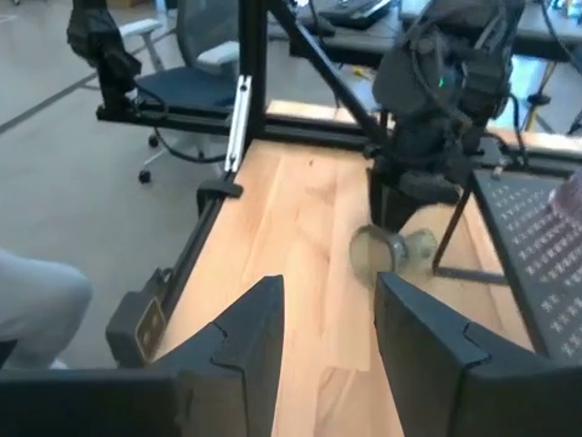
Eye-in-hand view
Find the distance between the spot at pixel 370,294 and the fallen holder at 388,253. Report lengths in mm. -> about 59 millimetres
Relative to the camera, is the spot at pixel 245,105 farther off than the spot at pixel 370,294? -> yes
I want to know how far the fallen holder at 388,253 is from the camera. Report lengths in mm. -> about 456 millimetres
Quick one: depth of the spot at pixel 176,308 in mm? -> about 394 millimetres
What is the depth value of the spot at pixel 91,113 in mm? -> about 2699 millimetres
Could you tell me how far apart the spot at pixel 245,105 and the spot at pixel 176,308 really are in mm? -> about 363 millimetres
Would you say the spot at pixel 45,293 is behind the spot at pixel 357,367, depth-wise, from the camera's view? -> yes
